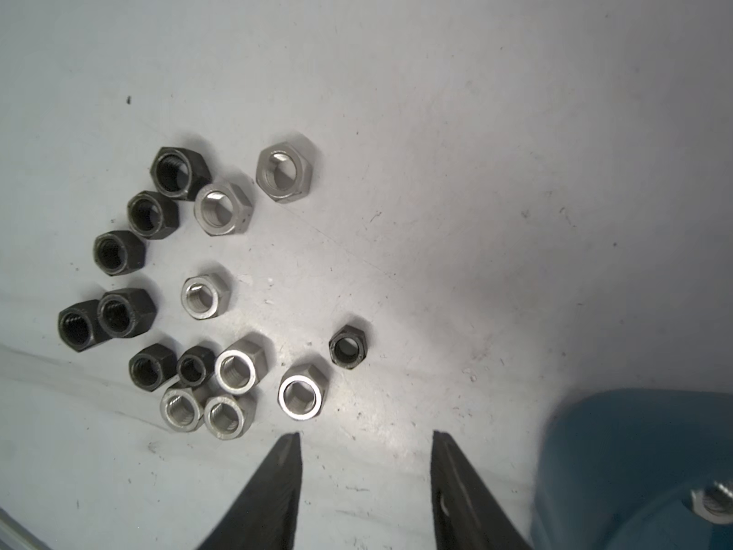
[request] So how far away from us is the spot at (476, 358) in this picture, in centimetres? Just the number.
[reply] 15.4
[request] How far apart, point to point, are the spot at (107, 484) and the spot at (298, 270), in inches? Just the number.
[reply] 7.0
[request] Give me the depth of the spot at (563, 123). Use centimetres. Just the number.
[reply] 13.7
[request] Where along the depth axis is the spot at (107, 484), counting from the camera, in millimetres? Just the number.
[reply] 191
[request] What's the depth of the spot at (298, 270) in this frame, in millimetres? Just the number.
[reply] 160
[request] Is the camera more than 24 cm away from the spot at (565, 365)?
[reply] No.
